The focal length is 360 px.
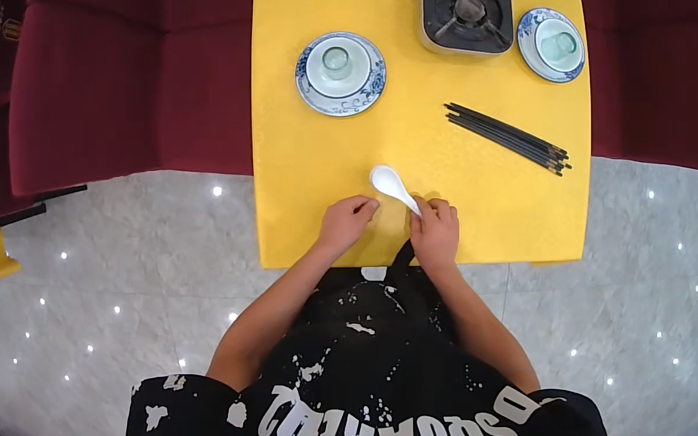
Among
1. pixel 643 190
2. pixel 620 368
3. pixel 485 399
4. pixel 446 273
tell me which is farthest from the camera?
pixel 620 368

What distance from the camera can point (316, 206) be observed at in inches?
26.34

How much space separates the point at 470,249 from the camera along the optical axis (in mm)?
693

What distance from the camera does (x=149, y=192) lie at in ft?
4.766

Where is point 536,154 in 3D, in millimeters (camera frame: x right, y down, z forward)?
(365, -129, 636)

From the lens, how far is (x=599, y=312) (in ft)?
4.804

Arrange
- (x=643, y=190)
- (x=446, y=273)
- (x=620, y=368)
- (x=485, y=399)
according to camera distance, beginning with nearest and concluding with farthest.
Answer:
(x=485, y=399)
(x=446, y=273)
(x=643, y=190)
(x=620, y=368)

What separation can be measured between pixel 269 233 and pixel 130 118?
0.619 metres

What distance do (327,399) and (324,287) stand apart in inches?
13.01

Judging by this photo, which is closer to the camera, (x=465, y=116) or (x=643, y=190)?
(x=465, y=116)

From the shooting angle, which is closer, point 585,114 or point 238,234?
point 585,114

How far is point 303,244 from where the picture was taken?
67.8 centimetres

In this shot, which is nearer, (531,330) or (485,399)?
(485,399)

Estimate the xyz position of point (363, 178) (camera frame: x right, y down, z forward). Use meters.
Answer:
(0.026, -0.072, 0.659)

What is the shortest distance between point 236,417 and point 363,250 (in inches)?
18.75

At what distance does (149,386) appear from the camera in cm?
29.5

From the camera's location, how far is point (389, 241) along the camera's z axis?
68.9cm

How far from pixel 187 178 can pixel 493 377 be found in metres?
1.450

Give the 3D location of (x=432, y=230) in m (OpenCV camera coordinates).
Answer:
(0.139, 0.020, 0.594)

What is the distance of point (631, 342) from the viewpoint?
5.002ft

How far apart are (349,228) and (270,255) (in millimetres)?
194

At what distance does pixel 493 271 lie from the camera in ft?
4.803

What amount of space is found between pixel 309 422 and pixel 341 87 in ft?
1.780
